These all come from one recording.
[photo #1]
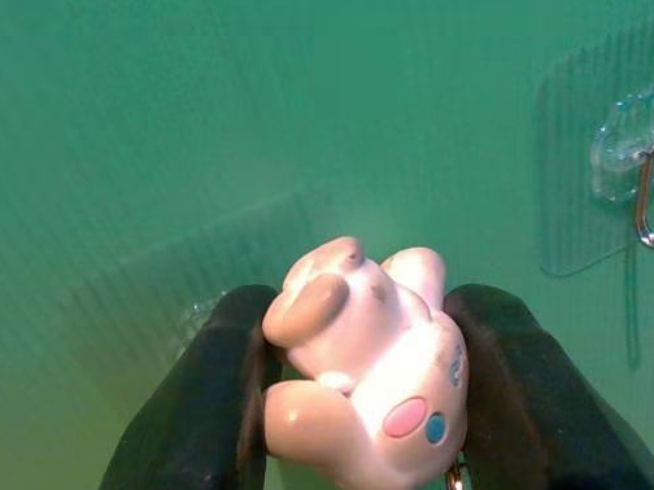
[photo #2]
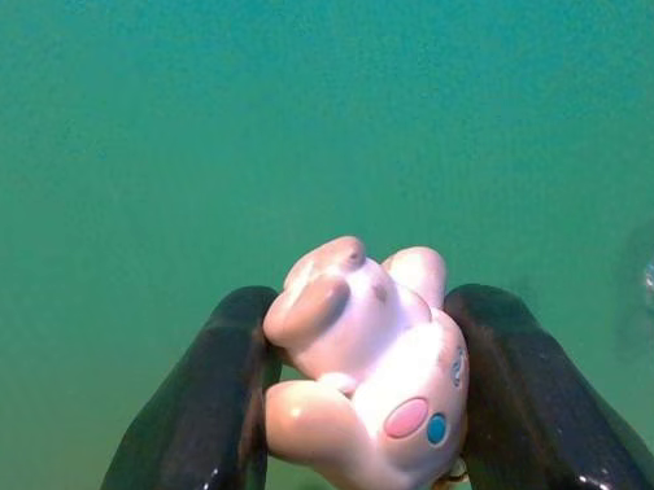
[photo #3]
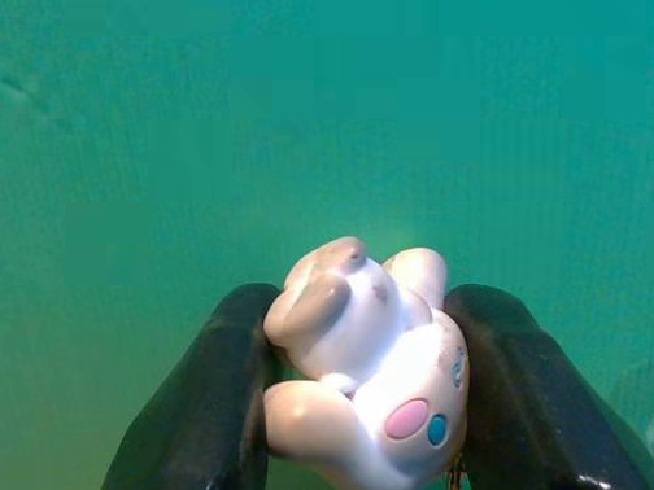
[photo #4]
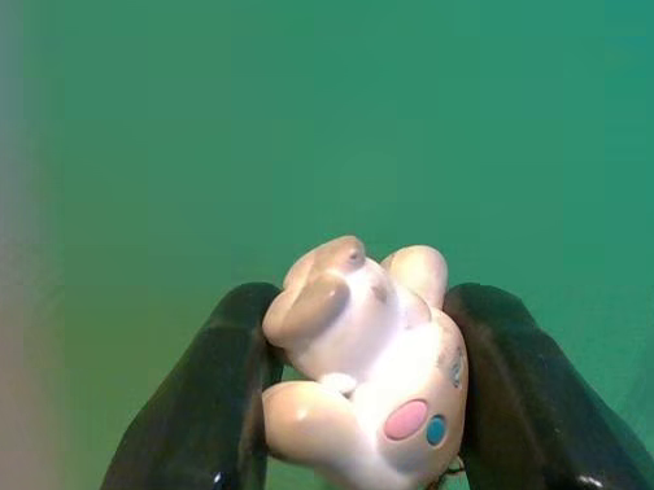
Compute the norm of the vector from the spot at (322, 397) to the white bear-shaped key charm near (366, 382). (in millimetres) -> 8 mm
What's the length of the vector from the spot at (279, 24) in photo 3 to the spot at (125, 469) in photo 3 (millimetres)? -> 70 mm
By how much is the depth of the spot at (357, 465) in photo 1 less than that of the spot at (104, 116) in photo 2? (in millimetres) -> 51 mm
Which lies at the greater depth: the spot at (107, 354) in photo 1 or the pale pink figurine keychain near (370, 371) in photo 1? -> The spot at (107, 354) in photo 1
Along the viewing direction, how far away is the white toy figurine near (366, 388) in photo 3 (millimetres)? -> 76 mm
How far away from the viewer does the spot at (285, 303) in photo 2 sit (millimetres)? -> 81 mm
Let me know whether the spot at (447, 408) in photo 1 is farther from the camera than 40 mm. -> Yes
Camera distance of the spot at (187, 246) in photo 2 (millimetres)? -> 137 mm
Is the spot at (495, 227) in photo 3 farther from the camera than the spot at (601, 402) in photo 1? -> Yes
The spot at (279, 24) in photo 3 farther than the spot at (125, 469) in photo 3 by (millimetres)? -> 29 mm
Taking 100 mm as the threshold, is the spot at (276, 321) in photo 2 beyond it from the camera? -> No
